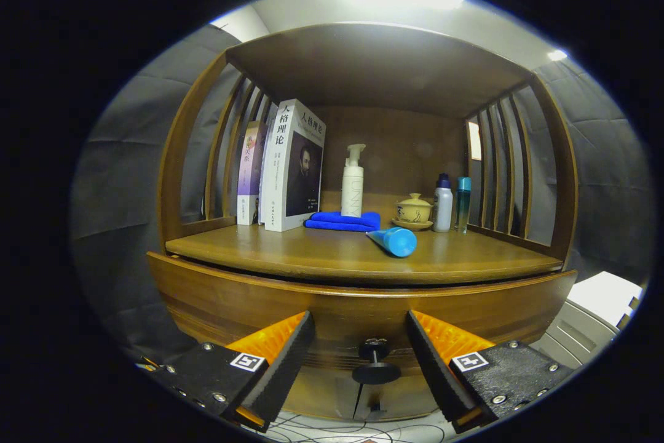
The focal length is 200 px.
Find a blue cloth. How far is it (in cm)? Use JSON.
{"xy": [325, 220], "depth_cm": 35.9}
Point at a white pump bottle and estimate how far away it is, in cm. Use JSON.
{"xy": [352, 171], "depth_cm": 38.5}
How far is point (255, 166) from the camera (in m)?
0.324
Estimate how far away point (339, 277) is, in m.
0.162
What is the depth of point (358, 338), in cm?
14.5
